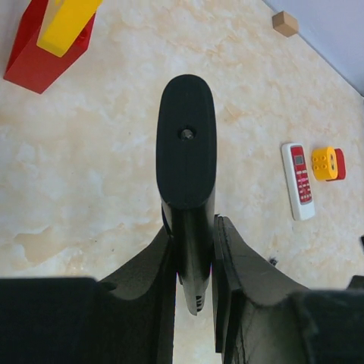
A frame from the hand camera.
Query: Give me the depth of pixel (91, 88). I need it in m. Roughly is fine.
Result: 0.34 meters, roughly.
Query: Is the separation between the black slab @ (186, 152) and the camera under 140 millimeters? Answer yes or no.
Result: yes
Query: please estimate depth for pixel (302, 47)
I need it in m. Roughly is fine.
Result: Around 0.66 meters.
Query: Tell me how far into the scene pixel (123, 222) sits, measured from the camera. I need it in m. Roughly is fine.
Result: Roughly 0.34 meters.
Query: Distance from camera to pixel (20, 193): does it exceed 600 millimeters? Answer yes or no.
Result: no
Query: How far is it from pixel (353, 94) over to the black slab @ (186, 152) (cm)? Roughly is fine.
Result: Just about 90 centimeters.
